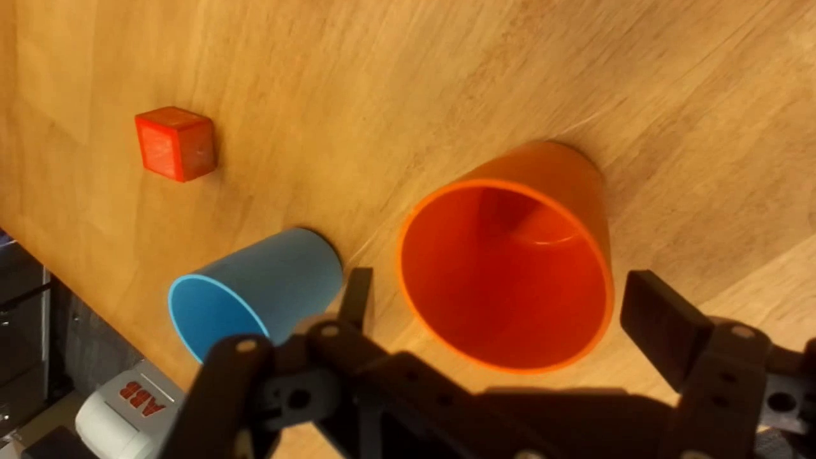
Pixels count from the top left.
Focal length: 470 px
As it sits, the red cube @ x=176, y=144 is 1.2 inches tall.
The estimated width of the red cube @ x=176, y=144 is 1.8 inches.
